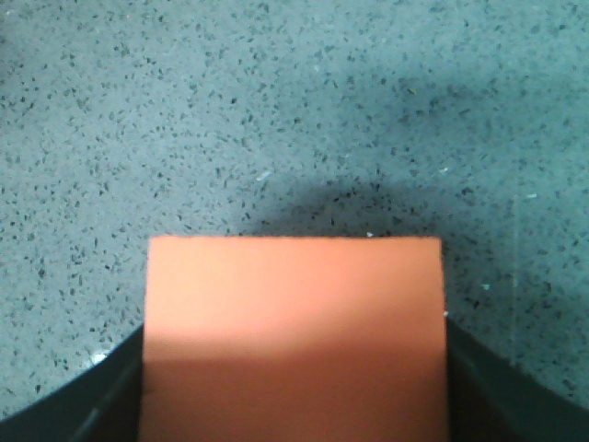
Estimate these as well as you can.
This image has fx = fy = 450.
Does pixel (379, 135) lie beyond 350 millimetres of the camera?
no

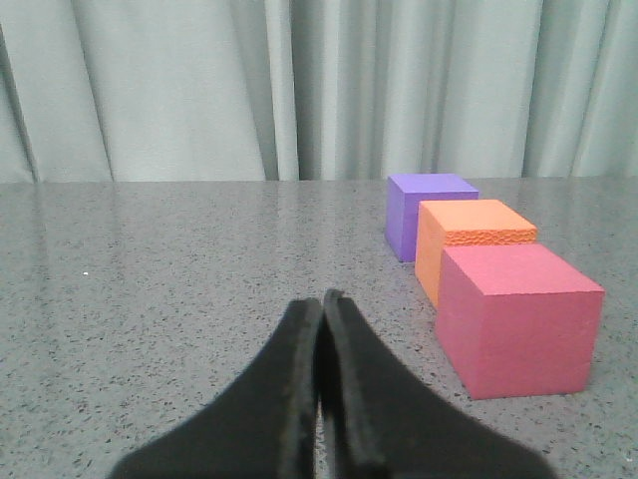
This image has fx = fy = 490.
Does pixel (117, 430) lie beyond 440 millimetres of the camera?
no

